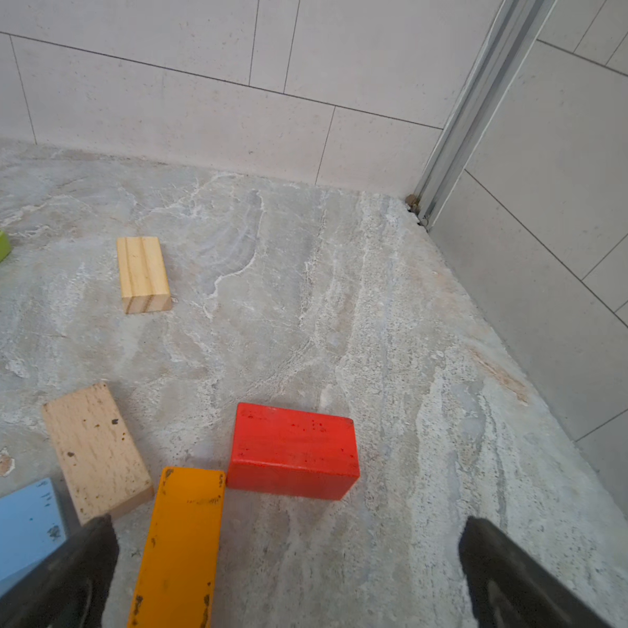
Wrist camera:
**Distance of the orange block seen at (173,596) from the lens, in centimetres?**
about 13.3 centimetres

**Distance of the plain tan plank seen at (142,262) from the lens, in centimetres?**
about 24.5 centimetres

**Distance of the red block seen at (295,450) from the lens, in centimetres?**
about 16.5 centimetres

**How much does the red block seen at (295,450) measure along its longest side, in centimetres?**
about 6.0 centimetres

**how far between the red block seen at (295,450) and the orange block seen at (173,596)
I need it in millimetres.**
about 70 millimetres

